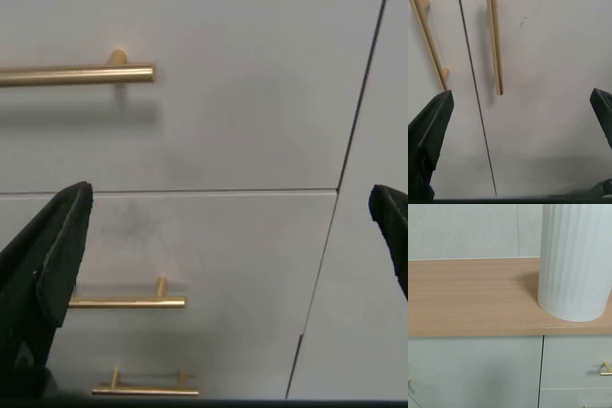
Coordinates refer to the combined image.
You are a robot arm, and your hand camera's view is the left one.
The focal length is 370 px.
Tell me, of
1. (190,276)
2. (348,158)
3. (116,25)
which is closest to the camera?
(116,25)

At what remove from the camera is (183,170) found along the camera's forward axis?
0.929ft

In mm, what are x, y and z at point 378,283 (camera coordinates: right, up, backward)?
(186, -85, -392)

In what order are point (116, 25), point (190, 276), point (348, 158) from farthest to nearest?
point (190, 276)
point (348, 158)
point (116, 25)

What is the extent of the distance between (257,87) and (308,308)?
11.11 inches

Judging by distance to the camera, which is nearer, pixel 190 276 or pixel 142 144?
pixel 142 144

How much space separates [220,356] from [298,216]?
0.286 meters

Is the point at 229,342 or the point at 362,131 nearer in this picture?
the point at 362,131

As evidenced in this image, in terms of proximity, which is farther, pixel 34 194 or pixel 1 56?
pixel 34 194

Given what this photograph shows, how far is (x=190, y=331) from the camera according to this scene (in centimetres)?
46.2

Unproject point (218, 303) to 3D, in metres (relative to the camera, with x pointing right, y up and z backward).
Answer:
(0.016, -0.110, -0.413)

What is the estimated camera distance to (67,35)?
214mm

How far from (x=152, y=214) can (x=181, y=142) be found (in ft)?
0.252

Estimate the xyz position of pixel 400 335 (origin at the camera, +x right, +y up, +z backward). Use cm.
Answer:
(25.3, -17.0, -47.4)

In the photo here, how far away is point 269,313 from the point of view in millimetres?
431

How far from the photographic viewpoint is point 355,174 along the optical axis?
0.290 metres

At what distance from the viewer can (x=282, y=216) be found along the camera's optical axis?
12.54 inches

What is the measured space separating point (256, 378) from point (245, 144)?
1.440 ft

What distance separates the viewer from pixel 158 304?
0.375m

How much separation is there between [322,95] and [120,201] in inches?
6.74

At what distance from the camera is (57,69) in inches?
7.95

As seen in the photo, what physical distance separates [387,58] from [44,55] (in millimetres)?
207

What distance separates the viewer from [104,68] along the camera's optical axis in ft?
0.653
